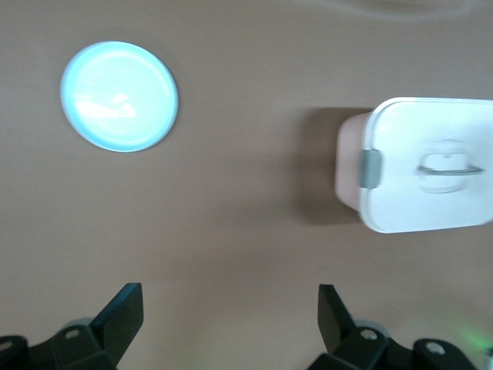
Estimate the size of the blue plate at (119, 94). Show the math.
Physical size ≈ 19.1 cm
Edge pixels: (61, 96), (177, 96)
Size in the image = 177 − 61 = 116 px
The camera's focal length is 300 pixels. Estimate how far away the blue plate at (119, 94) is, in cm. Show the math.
Depth = focal length × physical size / size in the image = 300 × 19.1 / 116 = 49.4 cm
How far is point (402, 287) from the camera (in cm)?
76.8
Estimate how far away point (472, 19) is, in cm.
67.2
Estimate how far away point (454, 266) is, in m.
0.799
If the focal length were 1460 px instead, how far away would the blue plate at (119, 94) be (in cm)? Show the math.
Depth = focal length × physical size / size in the image = 1460 × 19.1 / 116 = 240.4 cm
